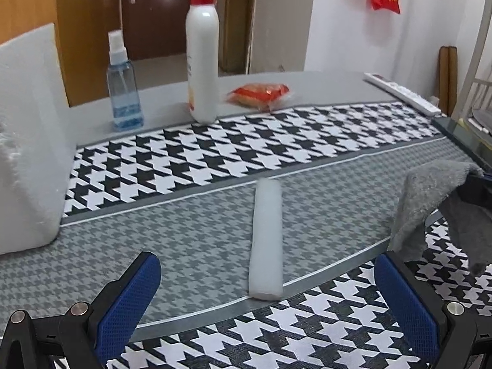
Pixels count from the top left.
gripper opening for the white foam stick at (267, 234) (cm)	2
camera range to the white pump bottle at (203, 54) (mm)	258
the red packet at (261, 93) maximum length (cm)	8
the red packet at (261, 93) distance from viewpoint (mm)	349
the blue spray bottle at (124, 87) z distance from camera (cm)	27
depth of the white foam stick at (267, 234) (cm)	19
